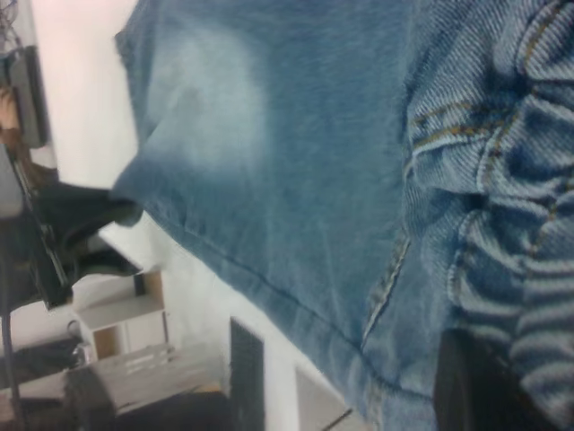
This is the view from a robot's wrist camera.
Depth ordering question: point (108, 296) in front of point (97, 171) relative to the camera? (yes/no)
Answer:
no
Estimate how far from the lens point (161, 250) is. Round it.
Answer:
approximately 50 cm
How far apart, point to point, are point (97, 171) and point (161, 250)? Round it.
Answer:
approximately 22 cm
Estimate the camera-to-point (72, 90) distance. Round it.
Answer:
approximately 70 cm
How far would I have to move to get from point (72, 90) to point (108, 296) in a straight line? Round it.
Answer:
approximately 329 cm
